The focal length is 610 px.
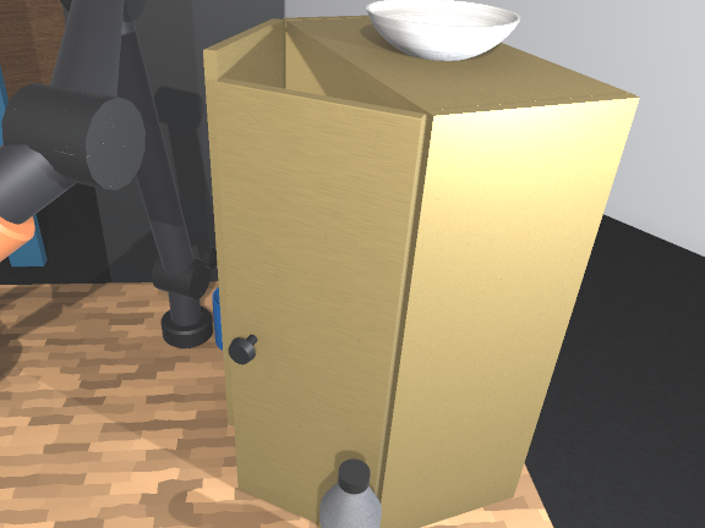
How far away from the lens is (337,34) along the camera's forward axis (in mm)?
660

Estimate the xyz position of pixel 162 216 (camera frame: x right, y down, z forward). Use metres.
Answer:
(-0.262, -0.065, 0.835)

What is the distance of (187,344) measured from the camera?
96.6cm

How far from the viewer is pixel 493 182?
497 mm

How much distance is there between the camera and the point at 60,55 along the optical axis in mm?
473

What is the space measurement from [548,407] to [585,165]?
1464 millimetres

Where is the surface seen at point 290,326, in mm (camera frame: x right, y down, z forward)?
(-59, 60, 584)

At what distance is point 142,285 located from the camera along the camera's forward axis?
1.12m

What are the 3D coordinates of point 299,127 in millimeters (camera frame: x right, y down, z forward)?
(-42, -106, 478)

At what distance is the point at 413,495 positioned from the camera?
68.8cm

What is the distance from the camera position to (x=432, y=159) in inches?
18.18

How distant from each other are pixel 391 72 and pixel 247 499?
525 mm

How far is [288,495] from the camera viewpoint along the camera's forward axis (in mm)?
717

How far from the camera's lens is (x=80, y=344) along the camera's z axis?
0.97m

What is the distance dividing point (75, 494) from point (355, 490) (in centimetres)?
38.7
